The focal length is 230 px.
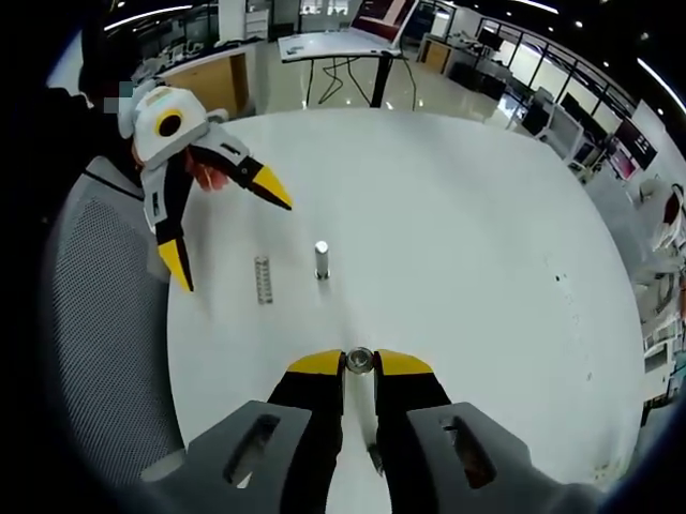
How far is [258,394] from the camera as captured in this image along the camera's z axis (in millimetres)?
175

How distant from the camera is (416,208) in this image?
1.026 feet

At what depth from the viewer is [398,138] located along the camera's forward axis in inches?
15.92

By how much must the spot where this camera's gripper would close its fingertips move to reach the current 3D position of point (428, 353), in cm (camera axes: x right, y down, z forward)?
(7.6, 4.5, 8.8)

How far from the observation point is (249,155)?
19.4cm

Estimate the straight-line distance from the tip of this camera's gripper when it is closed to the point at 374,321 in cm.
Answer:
10.4

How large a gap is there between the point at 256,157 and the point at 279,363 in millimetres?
318

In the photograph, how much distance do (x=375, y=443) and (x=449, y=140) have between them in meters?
0.55

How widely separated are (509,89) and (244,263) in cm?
568.7

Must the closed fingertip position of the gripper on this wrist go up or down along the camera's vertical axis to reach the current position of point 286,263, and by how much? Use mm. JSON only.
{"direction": "up", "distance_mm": 49}

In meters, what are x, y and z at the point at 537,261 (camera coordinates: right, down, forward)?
(0.318, 0.015, 0.293)

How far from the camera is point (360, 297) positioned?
0.784 feet

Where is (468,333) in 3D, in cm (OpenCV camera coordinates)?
(13.6, 9.4, 22.7)

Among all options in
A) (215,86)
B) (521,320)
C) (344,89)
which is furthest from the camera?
(344,89)

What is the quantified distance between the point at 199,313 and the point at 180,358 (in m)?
0.06

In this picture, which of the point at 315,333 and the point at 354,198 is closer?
the point at 315,333

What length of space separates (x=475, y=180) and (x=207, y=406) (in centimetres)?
52.8

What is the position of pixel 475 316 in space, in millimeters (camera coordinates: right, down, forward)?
(149, 77, 238)

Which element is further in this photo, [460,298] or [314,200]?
[314,200]

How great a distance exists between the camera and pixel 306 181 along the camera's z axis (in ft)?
1.04

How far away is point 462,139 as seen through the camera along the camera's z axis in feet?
1.47

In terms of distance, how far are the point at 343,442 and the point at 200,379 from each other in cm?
15.8

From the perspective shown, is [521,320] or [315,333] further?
[521,320]

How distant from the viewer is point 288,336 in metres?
0.21

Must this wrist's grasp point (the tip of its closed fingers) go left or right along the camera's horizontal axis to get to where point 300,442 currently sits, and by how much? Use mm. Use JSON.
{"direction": "left", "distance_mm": 17}

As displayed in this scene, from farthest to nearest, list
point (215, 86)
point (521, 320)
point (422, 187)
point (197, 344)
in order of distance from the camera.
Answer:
point (215, 86) → point (422, 187) → point (521, 320) → point (197, 344)

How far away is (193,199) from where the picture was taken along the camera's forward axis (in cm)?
28.3
